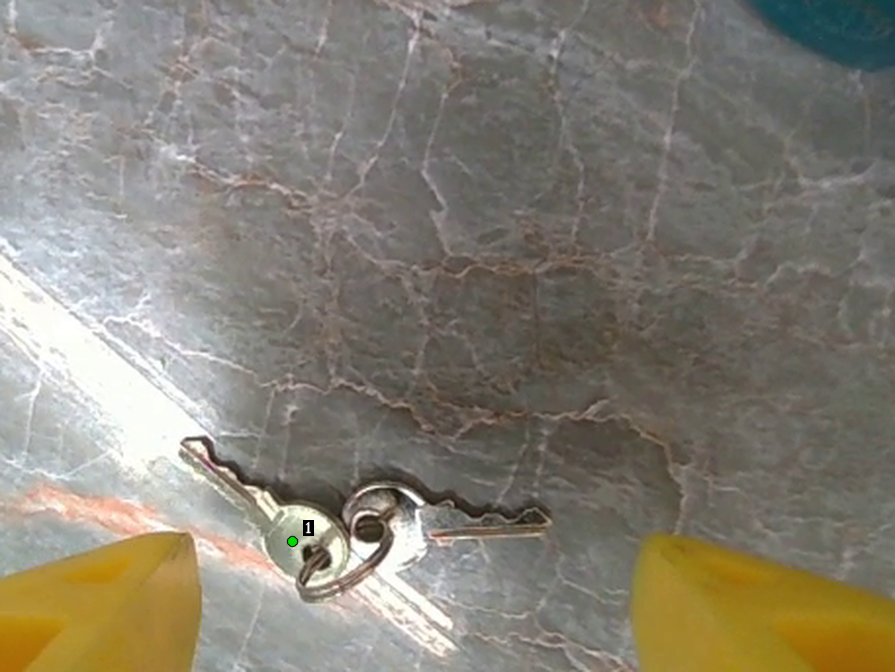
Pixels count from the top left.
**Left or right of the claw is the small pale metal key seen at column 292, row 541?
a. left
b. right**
a

